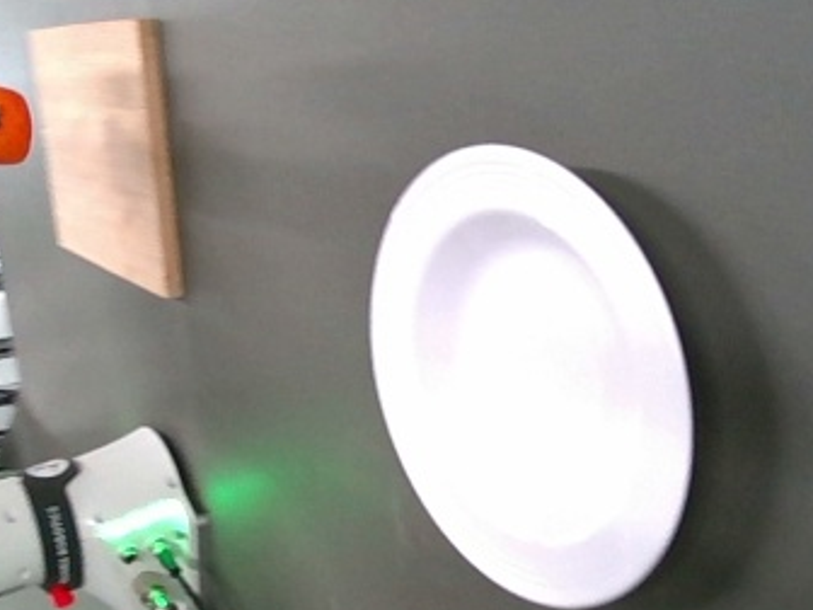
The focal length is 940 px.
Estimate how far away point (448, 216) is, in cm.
45.4
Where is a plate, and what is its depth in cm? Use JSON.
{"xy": [535, 371], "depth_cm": 45.3}
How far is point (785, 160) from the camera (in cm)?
33.3
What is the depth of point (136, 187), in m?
0.838
